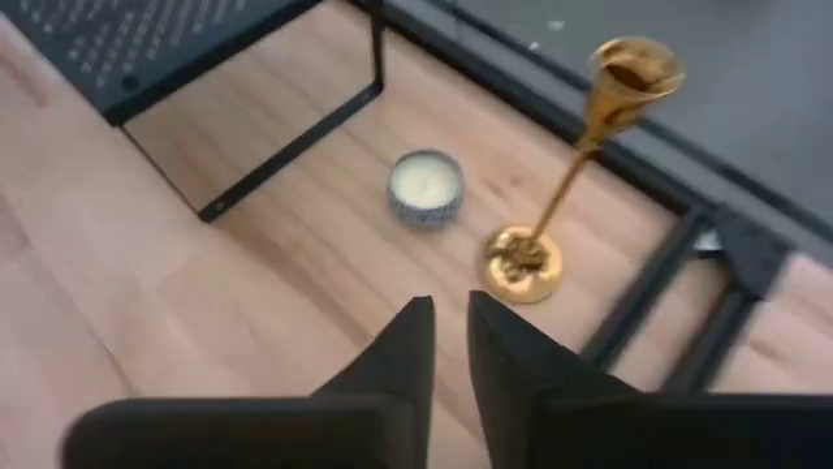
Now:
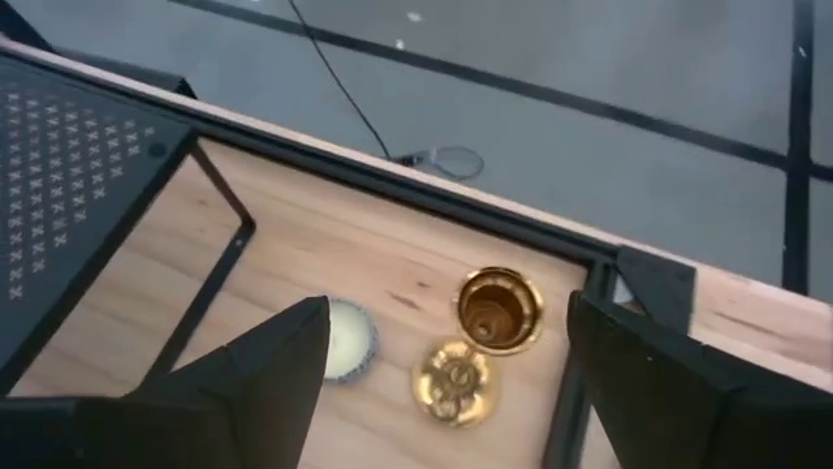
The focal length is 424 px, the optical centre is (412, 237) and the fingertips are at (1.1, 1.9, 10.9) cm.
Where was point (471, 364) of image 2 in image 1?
[539, 243]
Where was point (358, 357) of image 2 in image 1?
[441, 201]
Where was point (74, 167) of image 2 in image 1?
out of view
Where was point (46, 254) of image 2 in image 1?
out of view
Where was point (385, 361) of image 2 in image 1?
[462, 227]
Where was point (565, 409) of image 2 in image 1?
[615, 317]
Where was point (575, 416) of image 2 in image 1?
[621, 329]
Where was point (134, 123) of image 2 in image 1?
out of view
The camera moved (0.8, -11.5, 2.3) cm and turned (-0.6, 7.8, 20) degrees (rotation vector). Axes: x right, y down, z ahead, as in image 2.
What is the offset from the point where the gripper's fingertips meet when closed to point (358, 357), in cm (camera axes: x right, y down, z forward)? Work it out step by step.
Match in image 1: (441, 201)
Lens distortion: small
Corrected for the turn = (441, 201) rotated by (0.6, -7.8, -20) degrees = (369, 199)
Disparity in y = 199 - 357 = -158 px
Pixels from centre = 199 - 237 = -38 px
Depth = (focal length × move down - pixels from centre × move ahead) / disparity = (424 × (-11.5) - (-38) × 2.3) / (-158) = (-4876 - (-87.4)) / (-158) = -4788.6 / (-158) = 30.3 cm
Right of the camera = (x - centre x) × depth / focal length = (358 - 412) × 30.3 / 424 = -3.9 cm
Down from the camera = (y - centre y) × depth / focal length = (357 - 237) × 30.3 / 424 = 8.6 cm
Offset = (right, down, depth) - fingertips = (-3.9, 8.6, 30.3) - (1.1, 1.9, 10.9) = (-5.0, 6.7, 19.4) cm
Between the fingers? no
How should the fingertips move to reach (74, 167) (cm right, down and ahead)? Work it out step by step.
Match in image 1: out of view, so can't triangulate
Depth ≈ 25.0 cm
Right of the camera ≈ -20.2 cm
Down from the camera ≈ -4.2 cm
Offset = (right, down, depth) - fingertips = (-20.2, -4.2, 25.0) - (1.1, 1.9, 10.9) = (-21.3, -6.1, 14.1) cm
Between the fingers? no
